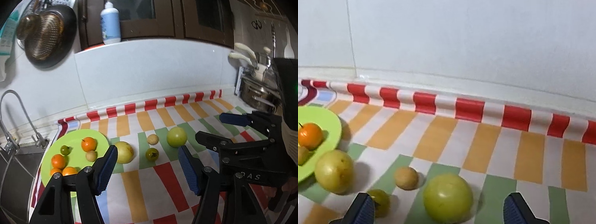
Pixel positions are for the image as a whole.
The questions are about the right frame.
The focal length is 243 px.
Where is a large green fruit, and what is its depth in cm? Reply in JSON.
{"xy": [448, 198], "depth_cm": 21.8}
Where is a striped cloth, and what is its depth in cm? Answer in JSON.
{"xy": [474, 159], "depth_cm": 31.8}
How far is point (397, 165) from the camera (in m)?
0.31
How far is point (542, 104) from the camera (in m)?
0.35
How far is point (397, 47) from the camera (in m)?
0.39
